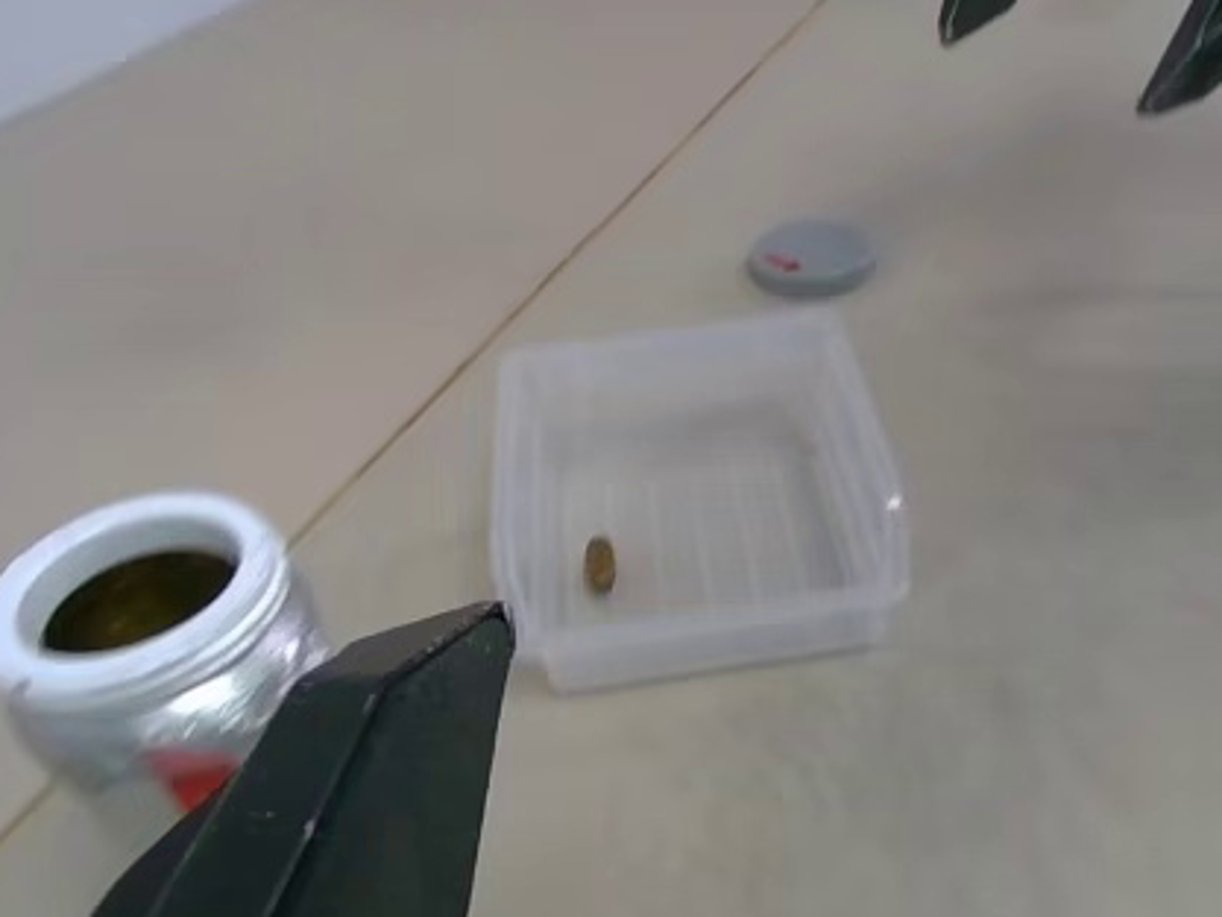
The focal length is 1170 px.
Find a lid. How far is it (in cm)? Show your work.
Position in the image: (813, 262)
Opposite edges: (745, 265), (873, 252)
Size in the image = √((873 − 745)² + (265 − 252)²) = 129 px
Actual size ≈ 5.1 cm
Depth = focal length × actual size ÷ size in the image = 1170 × 5.1 ÷ 129 = 46.3 cm
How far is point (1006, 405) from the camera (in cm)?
38.2
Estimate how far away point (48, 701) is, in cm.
19.1
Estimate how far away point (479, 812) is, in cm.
9.1
